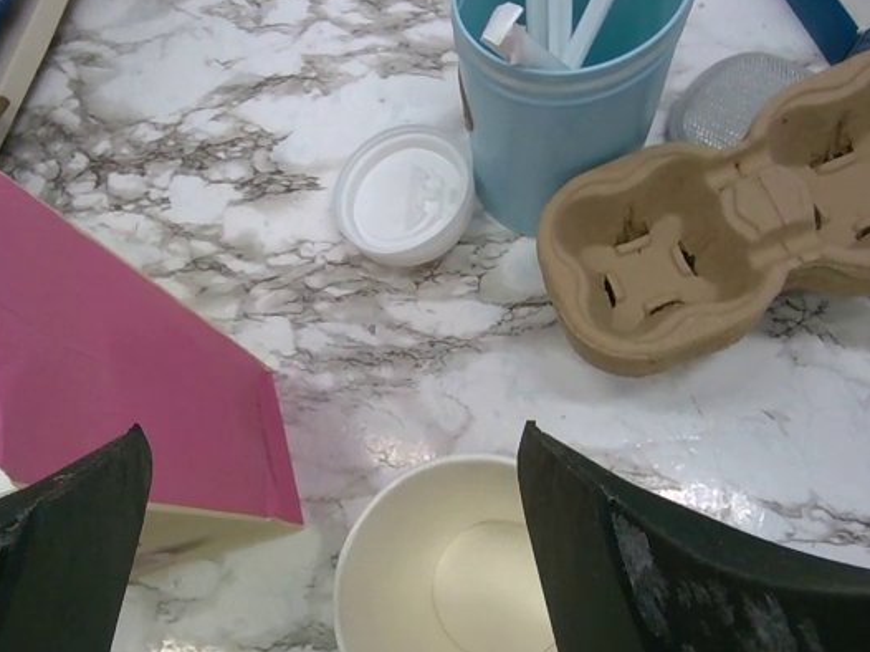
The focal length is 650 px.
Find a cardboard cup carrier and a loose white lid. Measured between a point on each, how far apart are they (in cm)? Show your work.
Cardboard cup carrier: at (718, 214), depth: about 32.2 cm
Loose white lid: at (404, 194), depth: about 43.1 cm
Offset across the image: about 15.4 cm
Depth offset = 43.1 - 32.2 = 10.9 cm
Distance = sqrt(offset across the image^2 + depth offset^2) = sqrt(15.4^2 + 10.9^2) = 18.9 cm
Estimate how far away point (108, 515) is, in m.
0.12
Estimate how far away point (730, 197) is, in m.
0.32
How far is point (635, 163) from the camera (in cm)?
33.4
